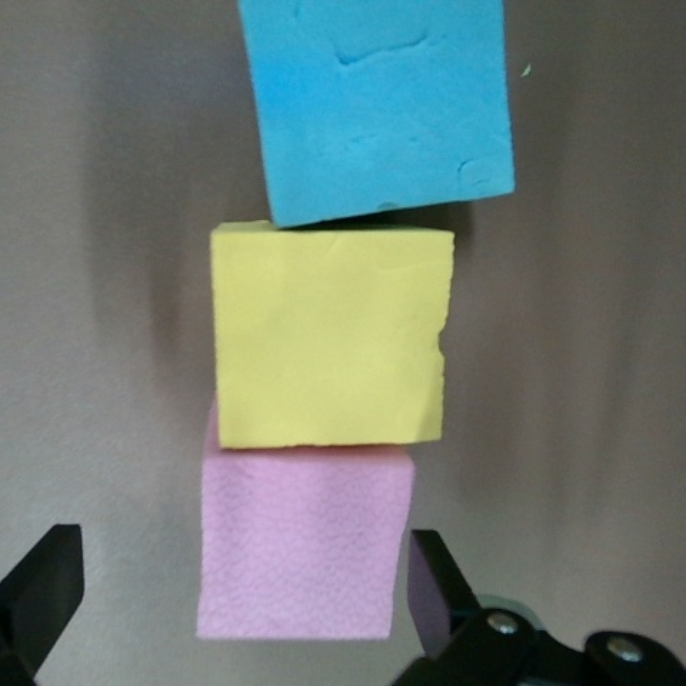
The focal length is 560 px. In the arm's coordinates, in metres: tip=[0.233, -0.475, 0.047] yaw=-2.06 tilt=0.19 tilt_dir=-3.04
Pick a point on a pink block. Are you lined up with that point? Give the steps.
Pink block: at (305, 543)
Spot straight below the gripper: (247, 558)
Error right in the picture ≈ 0.017 m
Error up in the picture ≈ 0.006 m
Picture right, in the arm's axes = (cos(yaw), sin(yaw)) = (cos(-2.06), sin(-2.06)) = (-0.470, -0.883)
Picture up, in the arm's axes = (-sin(yaw), cos(yaw)) = (0.883, -0.470)
Move = error right * picture right + error up * picture up = 0.017 * (-0.470, -0.883) + 0.006 * (0.883, -0.470) = (-0.003, -0.018) m
Target = tip + move = (0.233, -0.475) + (-0.003, -0.018) = (0.230, -0.493) m
Distance to move = sqrt((-0.003)^2 + (-0.018)^2) = 0.018 m
Lined up (within 0.02 m)? 0.018 < 0.02, so yes
